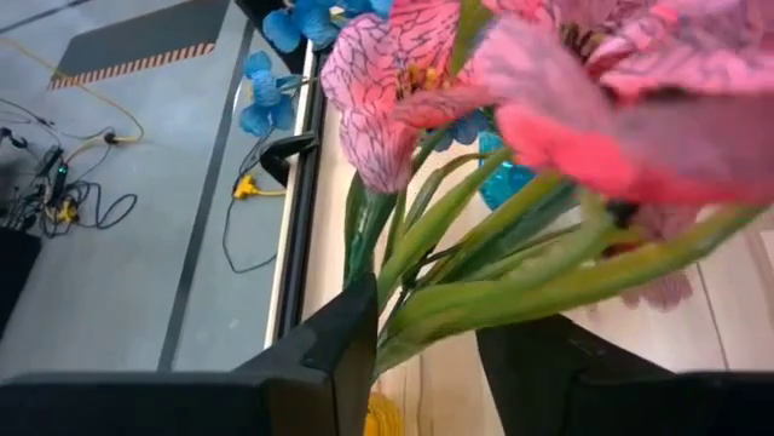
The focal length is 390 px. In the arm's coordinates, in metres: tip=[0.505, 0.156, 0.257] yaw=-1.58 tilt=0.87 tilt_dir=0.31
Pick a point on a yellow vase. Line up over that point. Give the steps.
Yellow vase: at (388, 412)
Where the gripper would land: (426, 289)
Gap right in the picture: about -0.103 m
Gap up in the picture: about -0.028 m
Picture right, in the arm's axes = (cos(yaw), sin(yaw)) = (cos(-1.58), sin(-1.58)) = (-0.009, -1.000)
Picture up, in the arm's axes = (-sin(yaw), cos(yaw)) = (1.000, -0.009)
Move = gap right * picture right + gap up * picture up = -0.103 * (-0.009, -1.000) + (-0.028) * (1.000, -0.009) = (-0.027, 0.103) m
Target = tip + move = (0.505, 0.156) + (-0.027, 0.103) = (0.478, 0.259) m
Distance to move = sqrt((-0.027)^2 + 0.103^2) = 0.106 m
Lined up before the move (within 0.02 m)? 0.106 >= 0.02, so no
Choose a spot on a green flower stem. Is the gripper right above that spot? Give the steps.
Green flower stem: at (452, 309)
Where the gripper would land: (426, 289)
Gap right in the picture: about 0.009 m
Gap up in the picture: about -0.009 m
Picture right, in the arm's axes = (cos(yaw), sin(yaw)) = (cos(-1.58), sin(-1.58)) = (-0.009, -1.000)
Picture up, in the arm's axes = (-sin(yaw), cos(yaw)) = (1.000, -0.009)
Move = gap right * picture right + gap up * picture up = 0.009 * (-0.009, -1.000) + (-0.009) * (1.000, -0.009) = (-0.009, -0.009) m
Target = tip + move = (0.505, 0.156) + (-0.009, -0.009) = (0.496, 0.147) m
Distance to move = sqrt((-0.009)^2 + (-0.009)^2) = 0.013 m
Lined up (within 0.02 m)? 0.013 < 0.02, so yes
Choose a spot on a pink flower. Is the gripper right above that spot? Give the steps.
Pink flower: at (382, 47)
Where the gripper would land: (426, 289)
Gap right in the picture: about 0.005 m (as if seen from straight overhead; perspective puts the point's pixel left of the landing spot)
Gap up in the picture: about 0.047 m
Picture right, in the arm's axes = (cos(yaw), sin(yaw)) = (cos(-1.58), sin(-1.58)) = (-0.009, -1.000)
Picture up, in the arm's axes = (-sin(yaw), cos(yaw)) = (1.000, -0.009)
Move = gap right * picture right + gap up * picture up = 0.005 * (-0.009, -1.000) + 0.047 * (1.000, -0.009) = (0.047, -0.005) m
Target = tip + move = (0.505, 0.156) + (0.047, -0.005) = (0.552, 0.151) m
Distance to move = sqrt(0.047^2 + (-0.005)^2) = 0.047 m
Lined up (within 0.02 m)? 0.047 >= 0.02, so no
